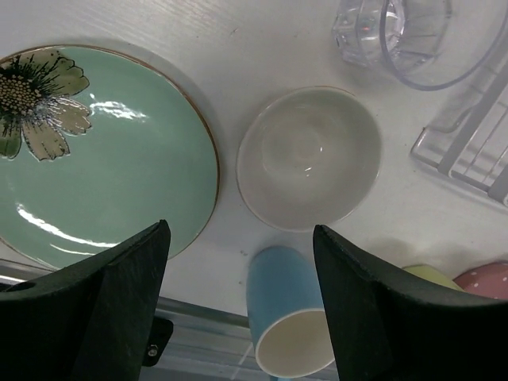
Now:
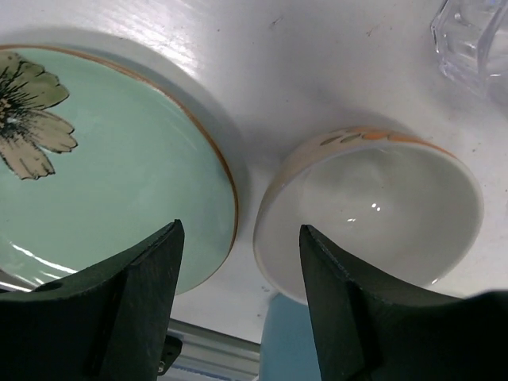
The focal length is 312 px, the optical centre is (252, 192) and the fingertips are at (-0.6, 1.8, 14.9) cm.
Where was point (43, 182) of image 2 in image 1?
[58, 161]
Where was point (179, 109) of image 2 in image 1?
[177, 89]
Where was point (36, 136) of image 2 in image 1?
[58, 120]
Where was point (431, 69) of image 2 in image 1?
[337, 58]
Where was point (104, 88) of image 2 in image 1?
[118, 76]
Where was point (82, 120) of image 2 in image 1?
[97, 104]
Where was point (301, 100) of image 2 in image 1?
[256, 83]
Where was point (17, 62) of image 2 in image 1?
[56, 57]
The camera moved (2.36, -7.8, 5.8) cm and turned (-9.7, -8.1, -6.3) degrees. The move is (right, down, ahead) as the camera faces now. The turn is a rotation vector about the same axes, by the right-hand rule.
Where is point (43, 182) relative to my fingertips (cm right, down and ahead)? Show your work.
In image 1: (58, 161)
Lens distortion: small
Without the rotation = (58, 161) rotated by (9.7, 8.1, 6.3) degrees = (116, 92)
Parallax in y = 92 - 182 = -90 px
Pixels from centre = 92 - 192 = -100 px
Depth = (focal length × move down - pixels from centre × move ahead) / parallax = (312 × (-7.8) - (-100) × 5.8) / (-90) = (-2433.6 - (-580)) / (-90) = -1853.6 / (-90) = 20.6 cm
Right of the camera ≈ -14.0 cm
Down from the camera ≈ -0.7 cm
From the fingertips = (right, down, depth) - fingertips = (-14.0, -0.7, 20.6) - (-0.6, 1.8, 14.9) = (-13.4, -2.5, 5.7) cm
Between the fingers? no
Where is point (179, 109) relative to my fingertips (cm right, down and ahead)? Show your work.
In image 1: (177, 89)
Lens distortion: small
Without the rotation = (177, 89) rotated by (9.7, 8.1, 6.3) degrees = (234, 24)
Parallax in y = 24 - 109 = -85 px
Pixels from centre = 24 - 192 = -168 px
Depth = (focal length × move down - pixels from centre × move ahead) / parallax = (312 × (-7.8) - (-168) × 5.8) / (-85) = (-2433.6 - (-974.4)) / (-85) = -1459.2 / (-85) = 17.2 cm
Right of the camera = (x - centre x) × depth / focal length = (179 - 252) × 17.2 / 312 = -4.0 cm
Down from the camera = (y - centre y) × depth / focal length = (109 - 192) × 17.2 / 312 = -4.6 cm
From the fingertips = (right, down, depth) - fingertips = (-4.0, -4.6, 17.2) - (-0.6, 1.8, 14.9) = (-3.4, -6.4, 2.3) cm
Between the fingers? no
